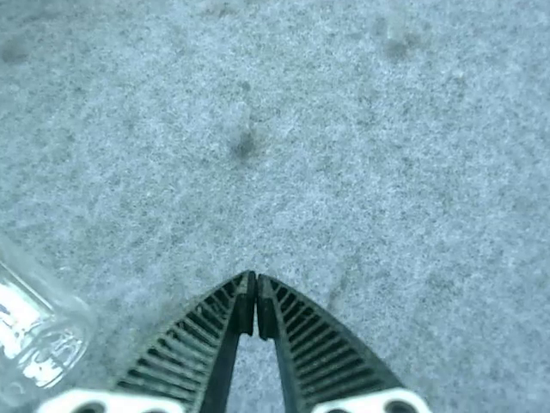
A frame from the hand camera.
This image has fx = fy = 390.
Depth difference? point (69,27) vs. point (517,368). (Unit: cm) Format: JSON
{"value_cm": 9.1}
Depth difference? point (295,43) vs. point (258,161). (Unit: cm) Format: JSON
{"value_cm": 2.9}
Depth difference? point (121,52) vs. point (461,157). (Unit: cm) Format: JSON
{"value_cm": 4.3}
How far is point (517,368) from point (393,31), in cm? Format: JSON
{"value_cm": 17.0}
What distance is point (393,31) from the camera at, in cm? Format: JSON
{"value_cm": 20.9}
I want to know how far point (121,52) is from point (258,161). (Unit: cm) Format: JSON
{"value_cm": 10.9}
